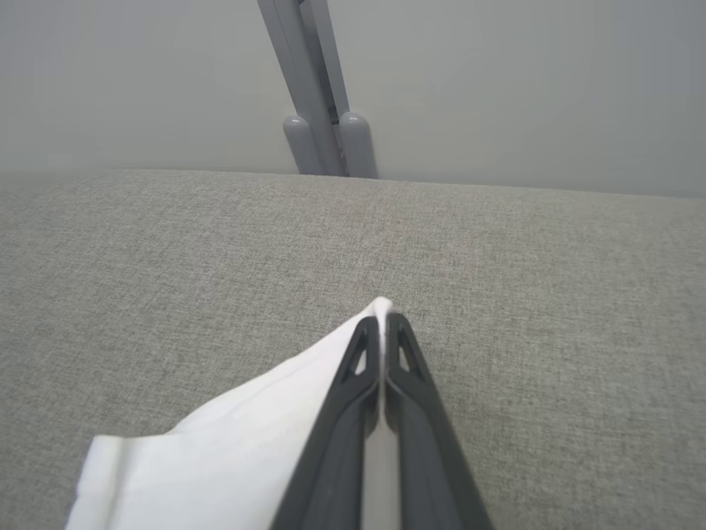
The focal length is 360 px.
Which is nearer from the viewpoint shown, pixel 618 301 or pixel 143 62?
pixel 618 301

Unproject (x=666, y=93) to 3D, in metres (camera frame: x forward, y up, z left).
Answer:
(0.328, 0.162, -0.295)

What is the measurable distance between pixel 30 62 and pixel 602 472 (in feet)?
2.54

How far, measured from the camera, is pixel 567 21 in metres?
0.32

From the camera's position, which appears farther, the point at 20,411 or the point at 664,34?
the point at 664,34

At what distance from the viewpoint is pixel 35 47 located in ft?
1.70

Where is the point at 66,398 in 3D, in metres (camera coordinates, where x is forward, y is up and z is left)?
(0.144, -0.053, 0.113)

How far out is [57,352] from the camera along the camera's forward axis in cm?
16.0

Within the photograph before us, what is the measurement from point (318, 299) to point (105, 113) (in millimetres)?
614

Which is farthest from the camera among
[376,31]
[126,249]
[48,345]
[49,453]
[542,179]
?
[542,179]

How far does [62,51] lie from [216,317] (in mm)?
569

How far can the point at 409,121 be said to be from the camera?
1.476 ft

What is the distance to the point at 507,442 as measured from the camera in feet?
0.34

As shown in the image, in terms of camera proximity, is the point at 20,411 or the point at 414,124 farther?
the point at 414,124

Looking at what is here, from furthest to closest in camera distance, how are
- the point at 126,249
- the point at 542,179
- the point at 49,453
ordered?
the point at 542,179 > the point at 126,249 > the point at 49,453

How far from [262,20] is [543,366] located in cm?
43.2

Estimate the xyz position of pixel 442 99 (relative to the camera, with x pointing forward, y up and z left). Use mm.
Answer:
(413, 184, -99)

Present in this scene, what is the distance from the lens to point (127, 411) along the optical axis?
5.32 inches

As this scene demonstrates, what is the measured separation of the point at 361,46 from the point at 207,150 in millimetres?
300

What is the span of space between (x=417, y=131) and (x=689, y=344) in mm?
393

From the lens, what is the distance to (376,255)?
0.17m

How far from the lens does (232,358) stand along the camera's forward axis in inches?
5.58

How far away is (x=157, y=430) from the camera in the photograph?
128 millimetres
